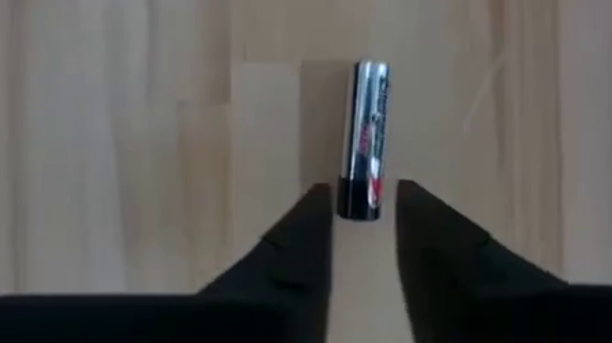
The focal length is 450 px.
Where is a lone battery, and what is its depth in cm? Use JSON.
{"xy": [364, 139], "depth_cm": 13.6}
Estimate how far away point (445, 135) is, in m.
0.151
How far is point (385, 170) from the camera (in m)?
0.149
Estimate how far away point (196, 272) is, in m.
0.144
